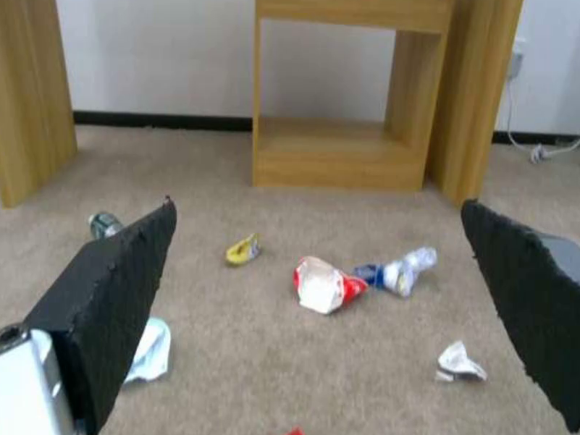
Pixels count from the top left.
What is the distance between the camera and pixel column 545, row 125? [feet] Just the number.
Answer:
5.6
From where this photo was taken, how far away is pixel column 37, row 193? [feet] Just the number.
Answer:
3.3
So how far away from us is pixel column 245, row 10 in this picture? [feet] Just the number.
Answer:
4.7
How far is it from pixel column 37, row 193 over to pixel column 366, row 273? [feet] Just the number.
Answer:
3.1
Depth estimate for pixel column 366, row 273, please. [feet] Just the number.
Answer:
2.5
